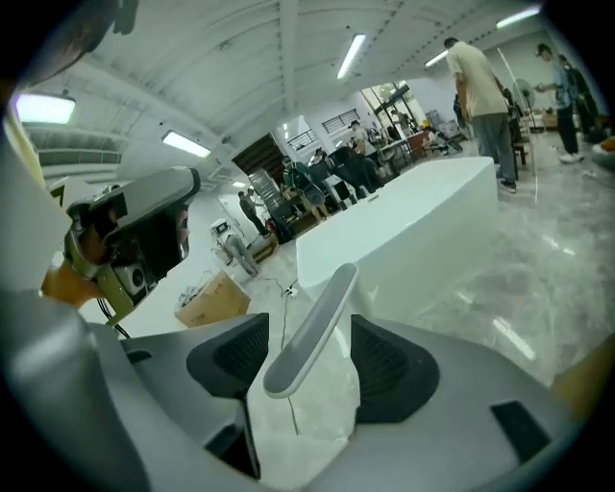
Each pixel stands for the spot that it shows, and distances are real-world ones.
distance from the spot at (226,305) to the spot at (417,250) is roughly 1.940m
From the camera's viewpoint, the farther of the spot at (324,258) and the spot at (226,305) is the spot at (226,305).
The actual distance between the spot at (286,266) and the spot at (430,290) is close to 2.061m.
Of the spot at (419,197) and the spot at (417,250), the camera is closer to the spot at (417,250).
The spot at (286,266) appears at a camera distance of 2.417m.
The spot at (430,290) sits 0.652m from the camera.
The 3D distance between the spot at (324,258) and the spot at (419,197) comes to 0.604m.
